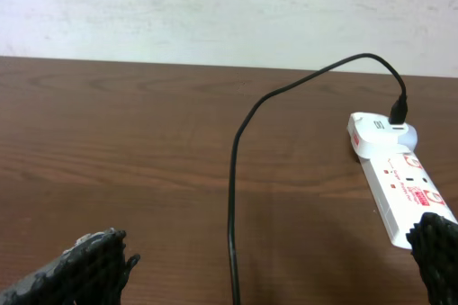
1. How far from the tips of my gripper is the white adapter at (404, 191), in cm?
24 centimetres.
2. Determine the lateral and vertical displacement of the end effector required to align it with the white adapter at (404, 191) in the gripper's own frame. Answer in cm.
Right 14 centimetres, then down 9 centimetres.
